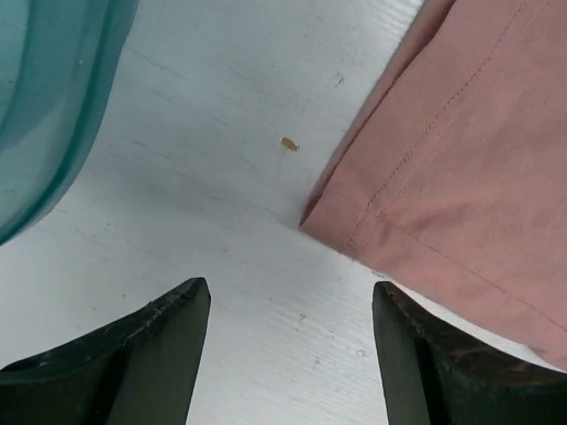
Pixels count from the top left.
**How far do the fingertips need to slide left or right to match up with the pink cloth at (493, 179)?
(a) left by 3.0 inches (b) right by 3.0 inches**
b

**Fingertips to the translucent teal plastic tray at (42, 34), what's the distance?
(a) 5.0 inches (b) 10.4 inches**
a

